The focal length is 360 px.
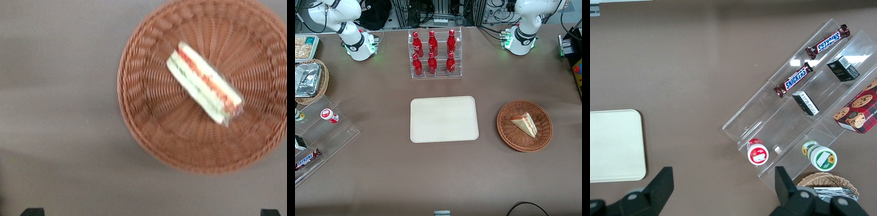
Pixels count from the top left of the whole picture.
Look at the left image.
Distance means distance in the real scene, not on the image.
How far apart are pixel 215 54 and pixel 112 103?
198 millimetres

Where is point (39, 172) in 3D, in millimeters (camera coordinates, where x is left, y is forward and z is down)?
(187, 684, 116)

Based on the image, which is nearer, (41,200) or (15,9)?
(15,9)

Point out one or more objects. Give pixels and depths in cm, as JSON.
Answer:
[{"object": "basket", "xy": [152, 136], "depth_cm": 61.1}, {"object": "sandwich", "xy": [205, 83], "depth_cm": 52.5}]

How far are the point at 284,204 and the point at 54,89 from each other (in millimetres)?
465

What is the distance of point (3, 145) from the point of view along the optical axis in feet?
2.23

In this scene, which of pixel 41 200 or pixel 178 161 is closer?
pixel 178 161

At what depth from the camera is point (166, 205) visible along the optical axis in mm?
676

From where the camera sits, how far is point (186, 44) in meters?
0.60

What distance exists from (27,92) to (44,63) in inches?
2.36

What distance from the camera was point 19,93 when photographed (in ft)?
2.15

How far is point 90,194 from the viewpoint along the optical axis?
0.68 metres

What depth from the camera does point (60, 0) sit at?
2.015ft

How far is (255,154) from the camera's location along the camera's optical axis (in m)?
0.59

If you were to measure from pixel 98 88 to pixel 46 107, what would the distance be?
0.324 feet

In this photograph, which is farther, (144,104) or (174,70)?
(144,104)

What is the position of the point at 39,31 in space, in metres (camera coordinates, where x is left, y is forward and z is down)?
(0.172, 0.628, -0.129)

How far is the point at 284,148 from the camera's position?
633 mm
